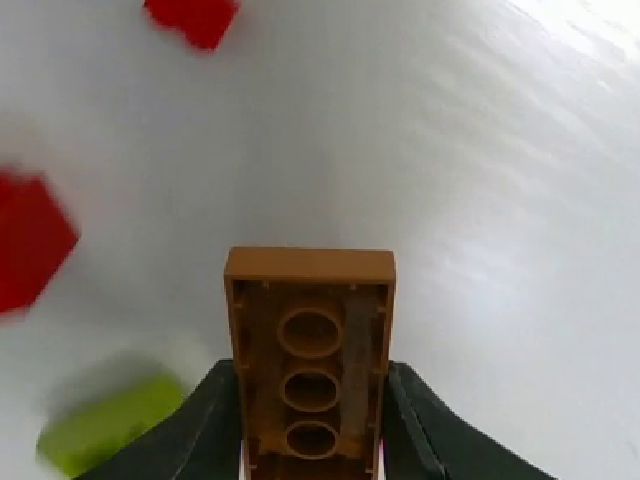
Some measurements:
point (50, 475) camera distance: 212 mm.
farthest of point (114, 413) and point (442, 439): Point (114, 413).
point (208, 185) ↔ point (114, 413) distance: 72 mm.
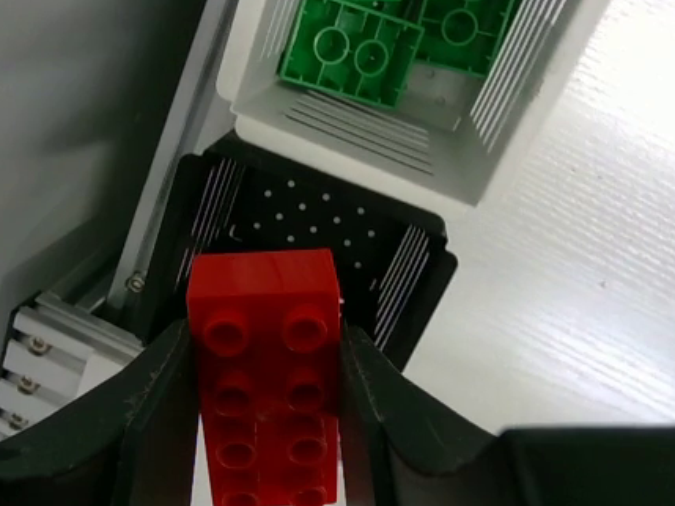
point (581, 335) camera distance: 298 mm.
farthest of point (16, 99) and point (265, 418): Point (16, 99).
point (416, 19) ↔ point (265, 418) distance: 161 mm.
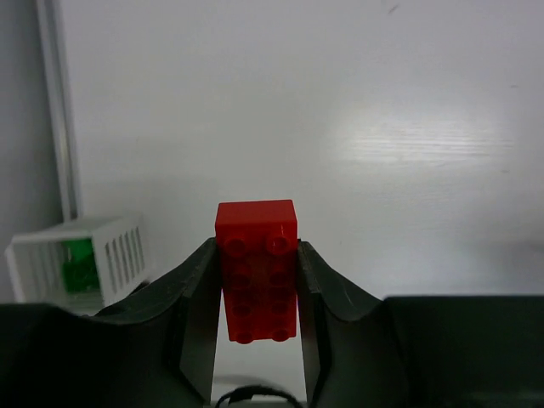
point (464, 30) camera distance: 350 mm.
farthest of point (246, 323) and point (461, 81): Point (461, 81).
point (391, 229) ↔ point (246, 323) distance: 281 mm.
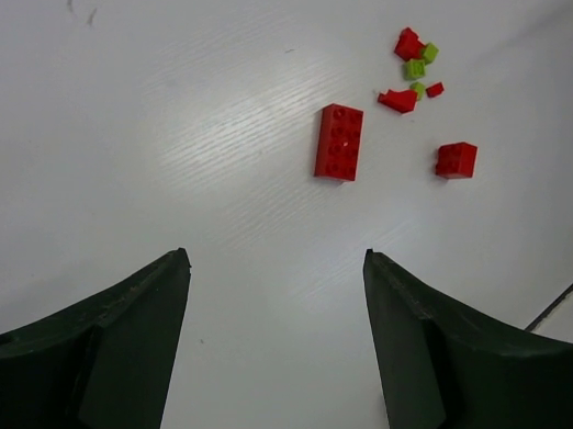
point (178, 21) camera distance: 335 mm.
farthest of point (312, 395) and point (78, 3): Point (312, 395).
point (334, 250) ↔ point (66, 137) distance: 235 mm.
